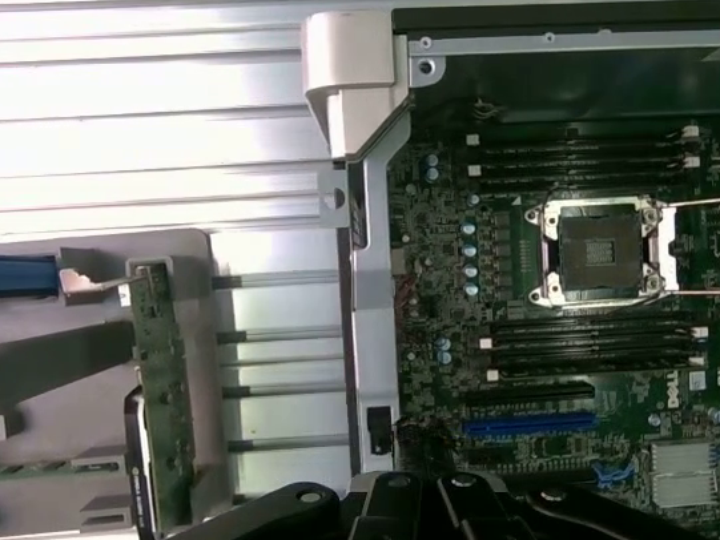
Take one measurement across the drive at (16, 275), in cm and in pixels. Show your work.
Real span ≈ 2.4 cm
Opposite edges: (16, 256), (16, 297)
Span in pixels = 297 − 256 = 41 px
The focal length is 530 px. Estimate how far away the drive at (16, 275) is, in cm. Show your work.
Distance from the camera = focal length × real span / span in pixels = 530 × 2.4 / 41 = 31.0 cm
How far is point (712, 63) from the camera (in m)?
0.251
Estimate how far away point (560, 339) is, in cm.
36.3
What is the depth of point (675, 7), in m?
0.210
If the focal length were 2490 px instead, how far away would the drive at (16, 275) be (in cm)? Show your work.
Distance from the camera = focal length × real span / span in pixels = 2490 × 2.4 / 41 = 145.8 cm
